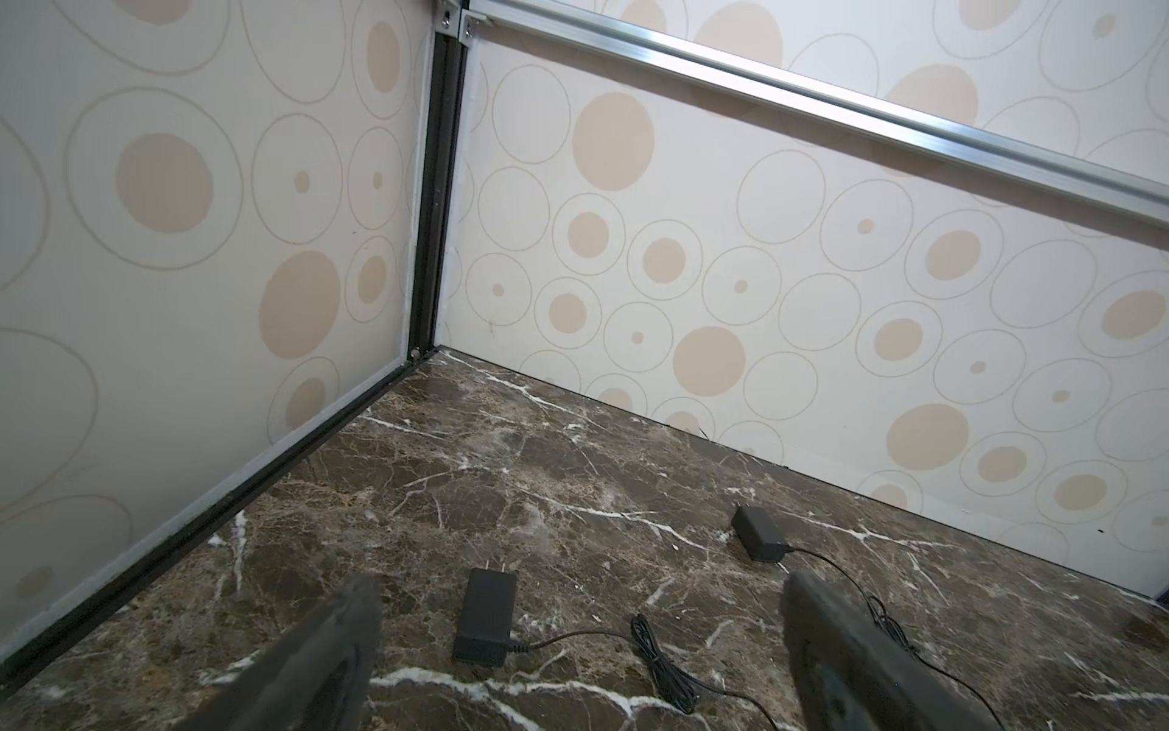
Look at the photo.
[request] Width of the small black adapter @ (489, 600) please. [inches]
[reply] Maybe 1.3 in.
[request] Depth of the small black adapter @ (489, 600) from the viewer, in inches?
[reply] Its depth is about 11.2 in.
